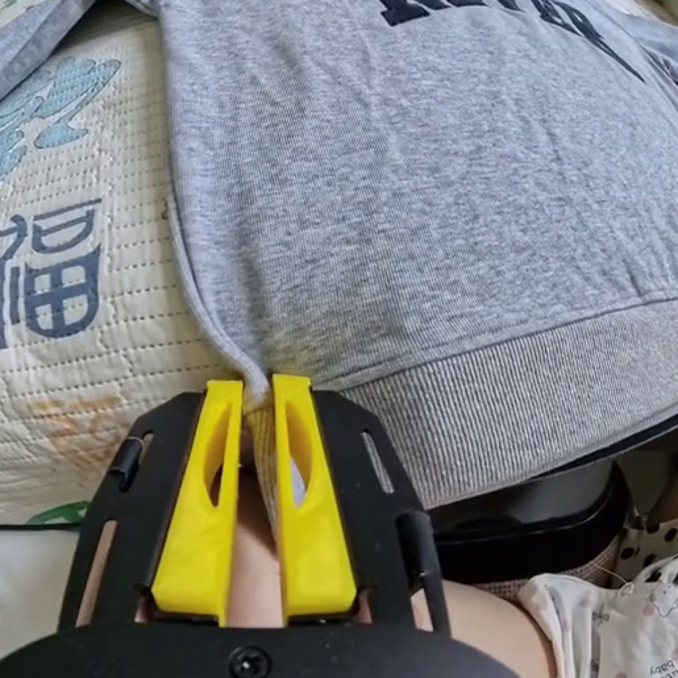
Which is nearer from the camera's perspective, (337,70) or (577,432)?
(577,432)

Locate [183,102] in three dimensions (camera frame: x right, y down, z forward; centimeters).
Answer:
(-10.1, -17.4, 22.0)

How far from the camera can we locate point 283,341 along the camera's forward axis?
19.6cm

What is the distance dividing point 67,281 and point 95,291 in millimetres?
24

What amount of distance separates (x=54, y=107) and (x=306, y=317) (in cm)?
31.5

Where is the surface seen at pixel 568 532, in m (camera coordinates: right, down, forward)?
(0.303, 0.228, 0.387)

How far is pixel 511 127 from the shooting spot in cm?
25.6

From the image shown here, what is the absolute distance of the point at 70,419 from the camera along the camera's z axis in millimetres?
181

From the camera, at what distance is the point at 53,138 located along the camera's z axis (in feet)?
0.733

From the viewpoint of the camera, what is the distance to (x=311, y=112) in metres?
0.229

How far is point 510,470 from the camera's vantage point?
0.181 m

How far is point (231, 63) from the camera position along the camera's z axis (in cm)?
24.3

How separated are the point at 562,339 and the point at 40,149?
407 mm

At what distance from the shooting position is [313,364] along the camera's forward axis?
19.5cm

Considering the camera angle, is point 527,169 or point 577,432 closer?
point 577,432

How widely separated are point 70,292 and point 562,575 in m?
0.542

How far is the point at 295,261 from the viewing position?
0.652 feet

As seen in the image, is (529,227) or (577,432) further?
(529,227)

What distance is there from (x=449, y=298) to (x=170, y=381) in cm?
16.4

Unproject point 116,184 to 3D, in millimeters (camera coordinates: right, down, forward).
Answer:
(-148, -112, 214)
